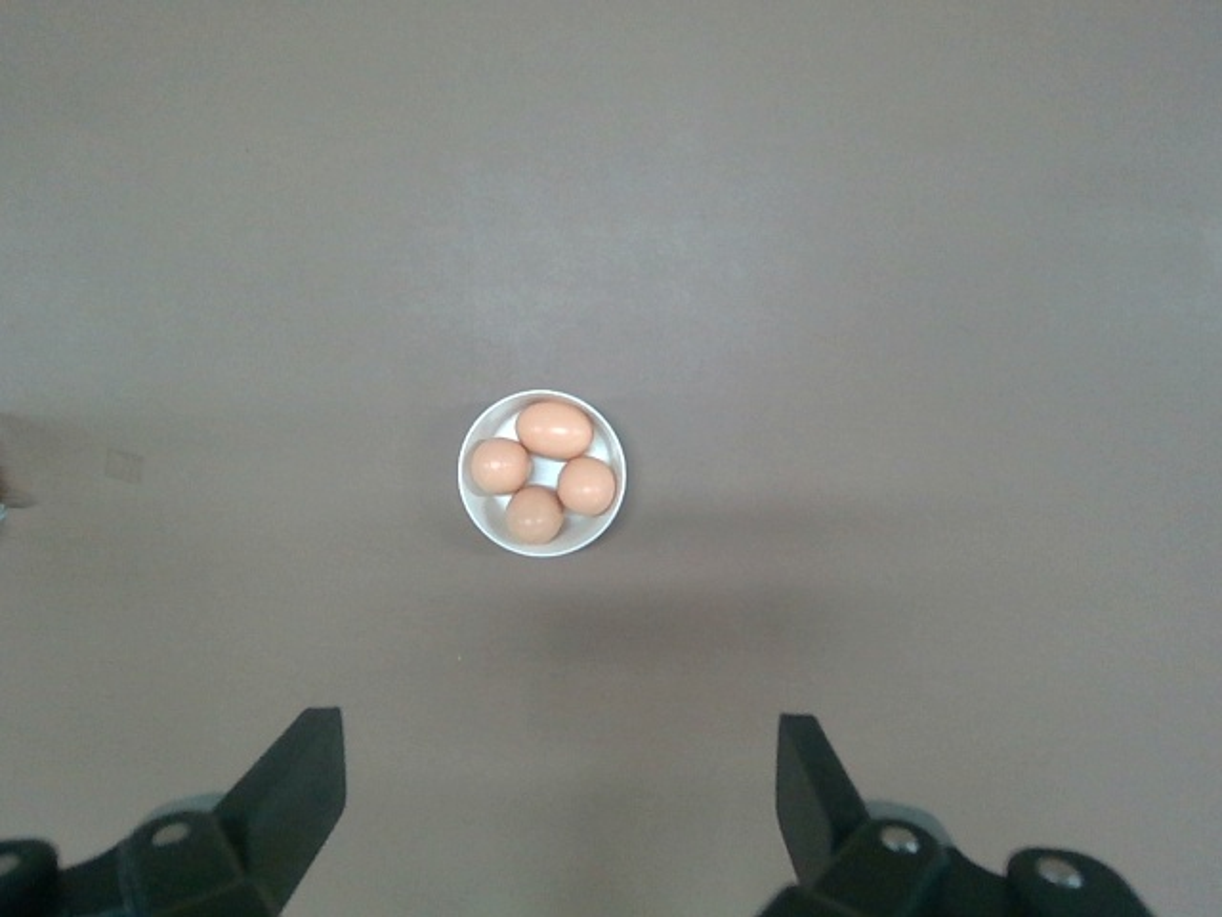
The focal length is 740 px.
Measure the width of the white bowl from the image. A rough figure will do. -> 12 cm
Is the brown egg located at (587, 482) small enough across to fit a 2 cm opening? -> no
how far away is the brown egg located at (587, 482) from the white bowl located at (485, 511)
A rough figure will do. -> 8 cm
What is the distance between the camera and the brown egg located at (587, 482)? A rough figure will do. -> 52 cm
